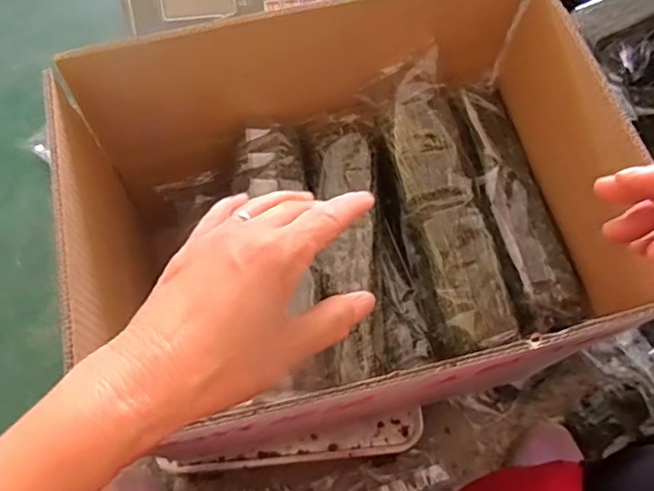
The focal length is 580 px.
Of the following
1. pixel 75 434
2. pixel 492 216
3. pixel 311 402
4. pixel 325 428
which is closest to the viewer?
pixel 75 434

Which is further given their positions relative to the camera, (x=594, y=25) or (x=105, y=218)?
(x=594, y=25)

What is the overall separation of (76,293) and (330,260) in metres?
0.224

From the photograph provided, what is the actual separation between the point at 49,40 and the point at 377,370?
2.761 ft

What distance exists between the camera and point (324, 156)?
1.840ft

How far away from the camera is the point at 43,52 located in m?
0.961

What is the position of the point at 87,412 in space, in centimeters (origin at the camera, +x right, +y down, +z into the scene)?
(-9.1, 6.3, 21.7)

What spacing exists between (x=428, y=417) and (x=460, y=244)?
0.316 m

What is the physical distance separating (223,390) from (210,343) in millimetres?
21

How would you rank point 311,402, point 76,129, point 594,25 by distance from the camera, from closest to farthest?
point 311,402 < point 76,129 < point 594,25

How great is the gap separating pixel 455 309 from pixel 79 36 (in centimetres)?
83.5

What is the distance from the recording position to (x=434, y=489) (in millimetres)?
692

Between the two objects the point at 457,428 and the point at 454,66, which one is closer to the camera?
the point at 454,66

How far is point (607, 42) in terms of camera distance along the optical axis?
0.857m

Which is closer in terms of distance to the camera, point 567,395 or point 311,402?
point 311,402

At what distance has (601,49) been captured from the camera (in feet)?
2.816

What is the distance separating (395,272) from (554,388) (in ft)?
1.163

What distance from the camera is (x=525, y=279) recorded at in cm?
52.1

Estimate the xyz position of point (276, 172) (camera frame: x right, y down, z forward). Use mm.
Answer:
(-46, -67, 529)

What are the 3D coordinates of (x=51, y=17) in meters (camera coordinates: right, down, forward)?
(-0.480, -0.397, 0.993)

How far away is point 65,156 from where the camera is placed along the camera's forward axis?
41.8 cm

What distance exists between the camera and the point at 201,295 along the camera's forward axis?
24.0 centimetres

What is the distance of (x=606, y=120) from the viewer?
45.7 centimetres
